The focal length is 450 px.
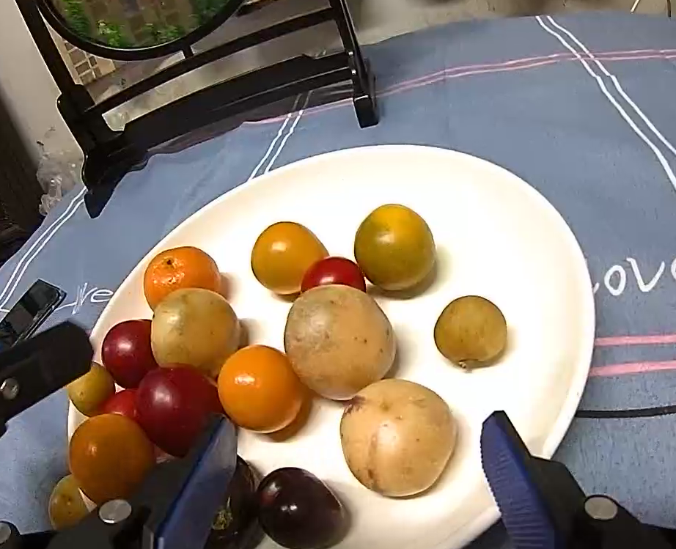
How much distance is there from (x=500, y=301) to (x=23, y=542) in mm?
189

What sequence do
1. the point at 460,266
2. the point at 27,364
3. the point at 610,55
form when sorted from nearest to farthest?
the point at 27,364 < the point at 460,266 < the point at 610,55

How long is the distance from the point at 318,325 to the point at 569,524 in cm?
11.3

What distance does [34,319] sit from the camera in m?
0.336

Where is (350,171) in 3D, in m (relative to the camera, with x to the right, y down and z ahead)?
(0.008, -0.065, 0.276)

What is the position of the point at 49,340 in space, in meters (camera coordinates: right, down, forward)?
(-0.089, 0.019, 0.117)

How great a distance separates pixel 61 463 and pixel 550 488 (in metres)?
0.254

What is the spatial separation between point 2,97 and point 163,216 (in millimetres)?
1475

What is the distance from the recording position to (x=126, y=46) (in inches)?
16.65

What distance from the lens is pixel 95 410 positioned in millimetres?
188

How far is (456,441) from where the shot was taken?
152 mm

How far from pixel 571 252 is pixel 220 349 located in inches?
6.26

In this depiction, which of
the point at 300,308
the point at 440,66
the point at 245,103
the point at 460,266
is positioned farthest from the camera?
the point at 245,103

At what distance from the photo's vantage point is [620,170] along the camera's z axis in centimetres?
22.7

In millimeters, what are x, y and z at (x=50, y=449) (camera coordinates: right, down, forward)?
(-179, 104, 221)

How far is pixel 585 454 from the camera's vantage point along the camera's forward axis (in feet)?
0.435

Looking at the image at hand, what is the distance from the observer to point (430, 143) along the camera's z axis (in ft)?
1.069

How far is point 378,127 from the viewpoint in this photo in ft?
1.270

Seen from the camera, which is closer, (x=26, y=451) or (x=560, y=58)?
(x=26, y=451)

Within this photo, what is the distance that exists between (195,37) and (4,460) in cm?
42.9

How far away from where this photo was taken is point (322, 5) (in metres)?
0.894

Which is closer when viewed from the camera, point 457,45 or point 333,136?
point 333,136

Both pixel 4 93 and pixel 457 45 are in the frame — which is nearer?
pixel 457 45
